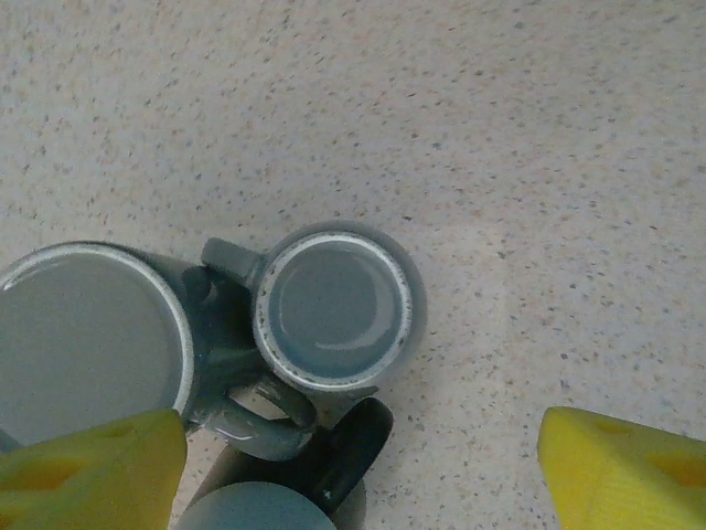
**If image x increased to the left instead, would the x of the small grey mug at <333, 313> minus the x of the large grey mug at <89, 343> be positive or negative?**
Negative

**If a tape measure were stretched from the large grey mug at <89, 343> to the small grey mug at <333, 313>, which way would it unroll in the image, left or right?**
Right

